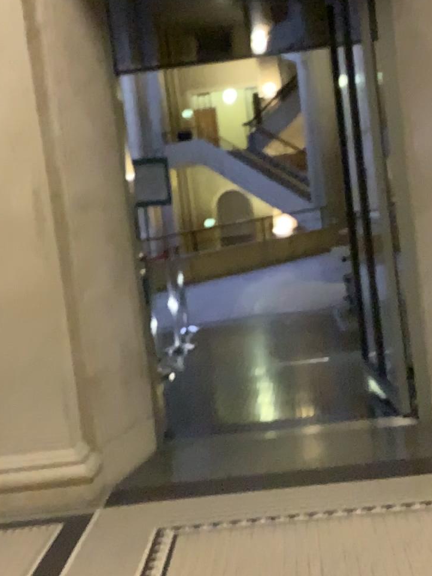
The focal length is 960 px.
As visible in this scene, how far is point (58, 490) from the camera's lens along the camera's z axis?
178 inches

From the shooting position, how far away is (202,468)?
4.78 meters

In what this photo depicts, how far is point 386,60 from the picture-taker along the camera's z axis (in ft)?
16.2

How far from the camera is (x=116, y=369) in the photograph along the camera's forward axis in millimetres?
4962

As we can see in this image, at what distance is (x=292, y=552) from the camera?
3652 mm

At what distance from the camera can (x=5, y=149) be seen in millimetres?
4417
